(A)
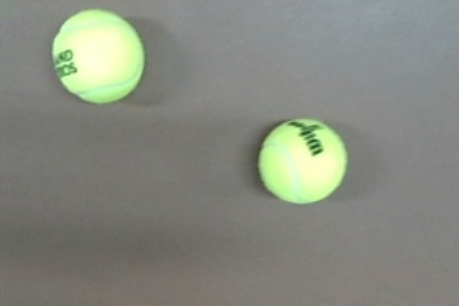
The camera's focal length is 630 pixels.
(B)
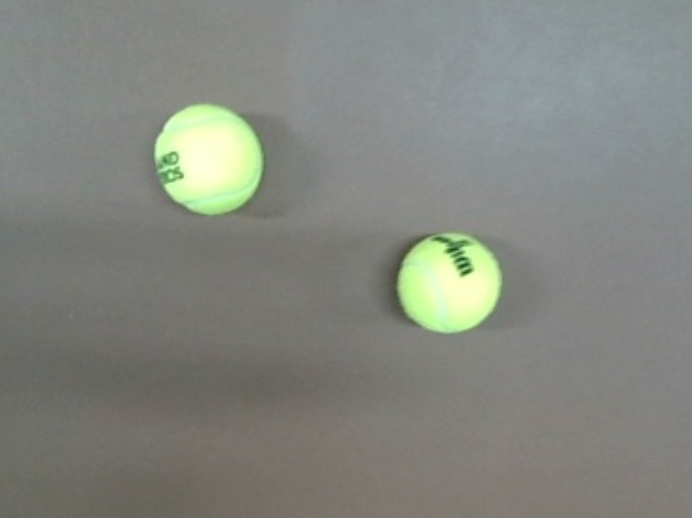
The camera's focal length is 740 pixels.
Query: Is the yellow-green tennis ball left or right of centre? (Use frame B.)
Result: Left
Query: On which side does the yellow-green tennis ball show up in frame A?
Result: Left
